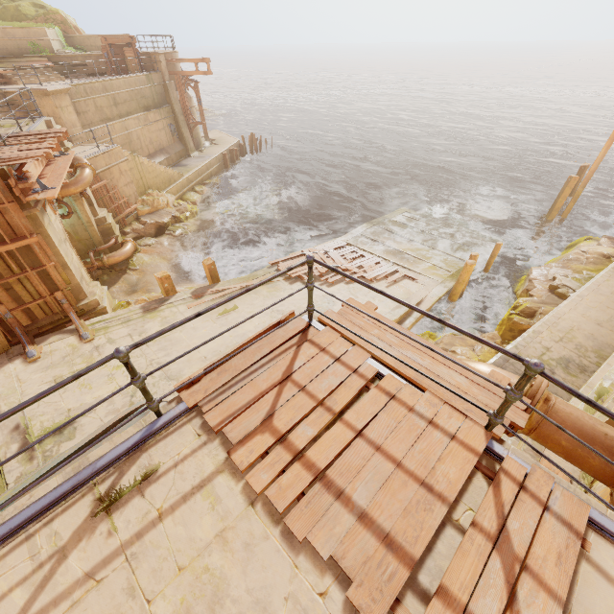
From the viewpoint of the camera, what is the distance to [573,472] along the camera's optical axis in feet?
13.4

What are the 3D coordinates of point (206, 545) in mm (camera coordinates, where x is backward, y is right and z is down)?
(-2248, -734, 1746)

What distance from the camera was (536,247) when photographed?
1914cm

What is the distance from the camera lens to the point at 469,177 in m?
28.8

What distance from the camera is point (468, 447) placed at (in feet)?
8.87

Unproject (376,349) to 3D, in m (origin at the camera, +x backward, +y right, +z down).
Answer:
(-3.56, 0.81, 0.50)

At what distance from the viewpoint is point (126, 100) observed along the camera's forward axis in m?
20.3

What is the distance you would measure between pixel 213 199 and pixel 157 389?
21371mm

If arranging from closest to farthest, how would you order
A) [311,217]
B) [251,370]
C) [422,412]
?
[422,412] < [251,370] < [311,217]

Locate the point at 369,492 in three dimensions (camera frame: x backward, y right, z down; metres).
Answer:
(-2.45, 0.50, 1.48)

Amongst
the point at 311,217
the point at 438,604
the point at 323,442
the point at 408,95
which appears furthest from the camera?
the point at 408,95

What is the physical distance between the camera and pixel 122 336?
9.30m

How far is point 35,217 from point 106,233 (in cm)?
741

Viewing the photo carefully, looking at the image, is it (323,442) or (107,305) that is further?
(107,305)

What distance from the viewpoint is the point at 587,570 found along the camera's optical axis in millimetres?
2113

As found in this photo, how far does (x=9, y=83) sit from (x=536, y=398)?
92.8 ft

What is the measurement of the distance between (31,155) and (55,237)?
213 centimetres

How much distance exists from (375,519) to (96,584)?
1.99 m

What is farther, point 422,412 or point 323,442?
point 422,412

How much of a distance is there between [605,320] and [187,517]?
1135cm

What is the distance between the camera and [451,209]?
22.5m

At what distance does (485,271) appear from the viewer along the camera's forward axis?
50.6ft

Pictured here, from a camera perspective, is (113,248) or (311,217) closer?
(113,248)
